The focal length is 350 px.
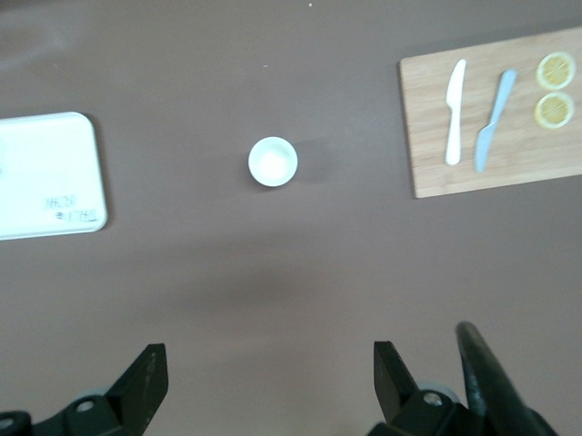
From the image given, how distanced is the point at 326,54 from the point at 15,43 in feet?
1.84

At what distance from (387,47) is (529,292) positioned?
0.51m

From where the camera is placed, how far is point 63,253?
2.217 feet

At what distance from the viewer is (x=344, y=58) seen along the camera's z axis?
607 mm

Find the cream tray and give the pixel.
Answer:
(45, 154)

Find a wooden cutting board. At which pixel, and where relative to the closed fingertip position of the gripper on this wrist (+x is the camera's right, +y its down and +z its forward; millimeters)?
[428, 126], offset (243, -219, 436)

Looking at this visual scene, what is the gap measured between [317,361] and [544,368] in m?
0.42

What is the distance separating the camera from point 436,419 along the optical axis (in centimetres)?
9.5

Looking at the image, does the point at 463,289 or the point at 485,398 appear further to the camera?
the point at 463,289

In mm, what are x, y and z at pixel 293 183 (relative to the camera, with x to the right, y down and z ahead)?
(0, -66, 638)

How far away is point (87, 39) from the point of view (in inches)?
24.54

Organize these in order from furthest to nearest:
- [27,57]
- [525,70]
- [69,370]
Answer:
[69,370], [27,57], [525,70]

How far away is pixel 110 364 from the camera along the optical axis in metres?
0.70

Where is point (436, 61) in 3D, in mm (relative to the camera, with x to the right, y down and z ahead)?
(242, -266, 587)

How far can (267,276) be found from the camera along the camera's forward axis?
0.66 m

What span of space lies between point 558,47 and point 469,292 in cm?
44.0

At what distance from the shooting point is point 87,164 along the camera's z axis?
2.126 ft

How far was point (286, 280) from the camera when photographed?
66.0 centimetres

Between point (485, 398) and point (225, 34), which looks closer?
point (485, 398)
